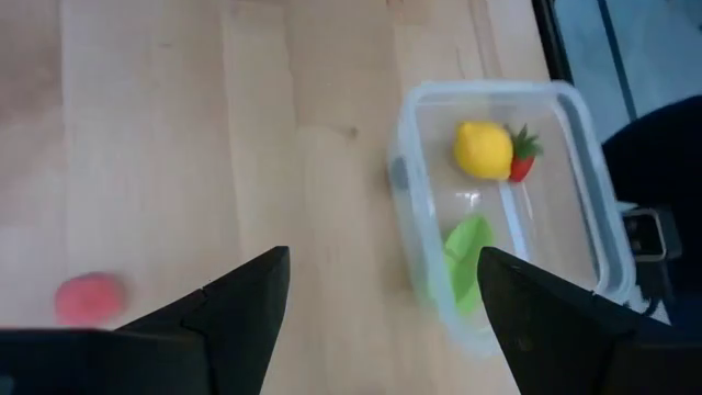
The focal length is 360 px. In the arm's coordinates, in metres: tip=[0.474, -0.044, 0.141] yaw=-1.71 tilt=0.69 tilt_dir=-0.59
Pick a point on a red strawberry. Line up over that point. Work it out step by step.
Red strawberry: at (528, 147)
Where the gripper would land: (298, 281)
Gap right in the image ≈ 0.185 m
Gap up in the image ≈ 0.110 m
Image right, in the arm's axes = (cos(yaw), sin(yaw)) = (cos(-1.71), sin(-1.71)) = (-0.139, -0.990)
Image up, in the arm's axes = (-sin(yaw), cos(yaw)) = (0.990, -0.139)
Move = gap right × image right + gap up × image up = 0.185 × (-0.139, -0.990) + 0.110 × (0.990, -0.139) = (0.083, -0.198) m
New position = tip + move = (0.474, -0.044) + (0.083, -0.198) = (0.557, -0.242) m
Distance to move = √(0.083² + (-0.198)²) = 0.215 m
Lined up before the move (within 0.02 m)? 0.215 ≥ 0.02, so no
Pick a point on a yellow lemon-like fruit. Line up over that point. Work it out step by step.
Yellow lemon-like fruit: at (484, 149)
Where the gripper would land: (298, 281)
Gap right in the image ≈ 0.132 m
Gap up in the image ≈ 0.097 m
Image right, in the arm's axes = (cos(yaw), sin(yaw)) = (cos(-1.71), sin(-1.71)) = (-0.139, -0.990)
Image up, in the arm's axes = (-sin(yaw), cos(yaw)) = (0.990, -0.139)
Move = gap right × image right + gap up × image up = 0.132 × (-0.139, -0.990) + 0.097 × (0.990, -0.139) = (0.078, -0.144) m
New position = tip + move = (0.474, -0.044) + (0.078, -0.144) = (0.552, -0.188) m
Distance to move = √(0.078² + (-0.144)²) = 0.164 m
Lined up before the move (within 0.02 m)? 0.164 ≥ 0.02, so no
